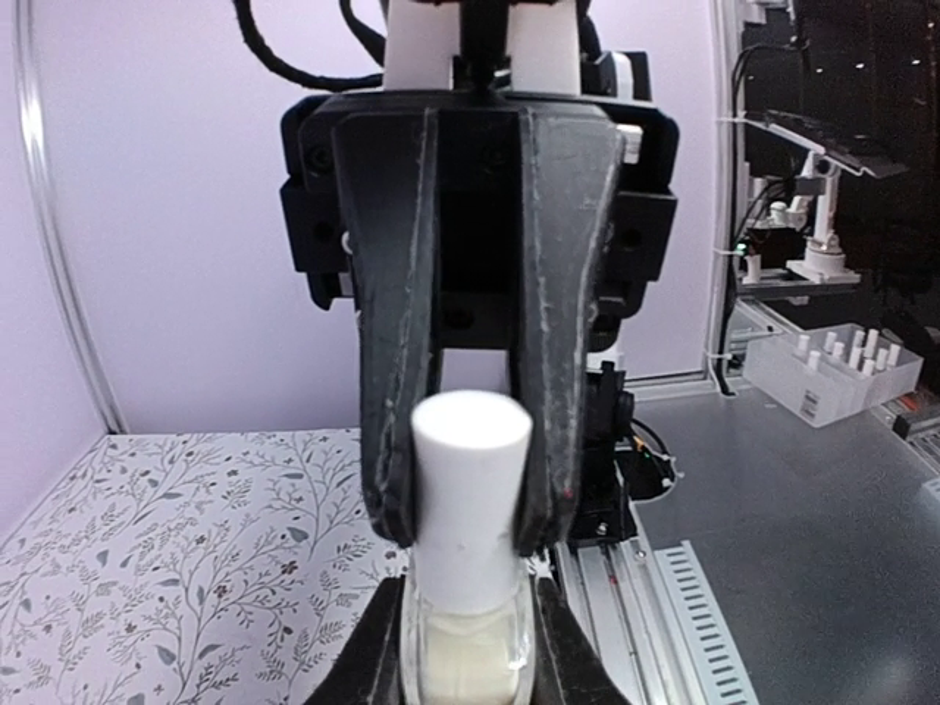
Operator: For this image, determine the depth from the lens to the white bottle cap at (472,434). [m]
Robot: 0.060
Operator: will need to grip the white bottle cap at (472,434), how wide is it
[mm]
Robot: 13
